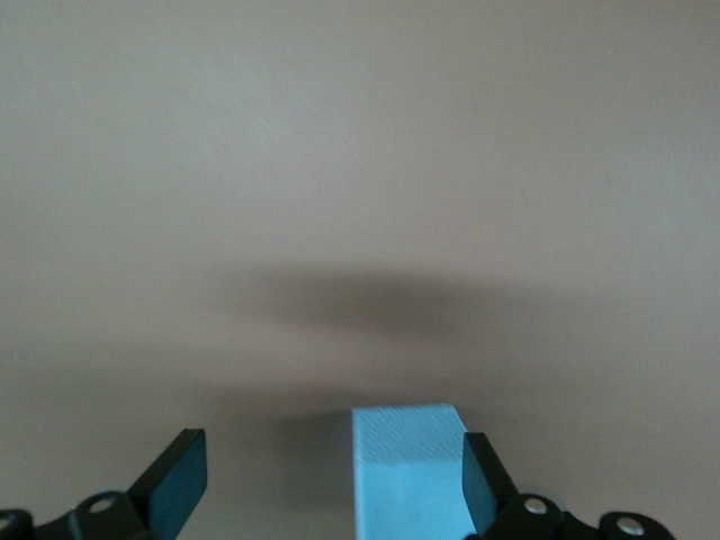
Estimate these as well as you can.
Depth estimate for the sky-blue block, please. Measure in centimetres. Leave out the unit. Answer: 19.0
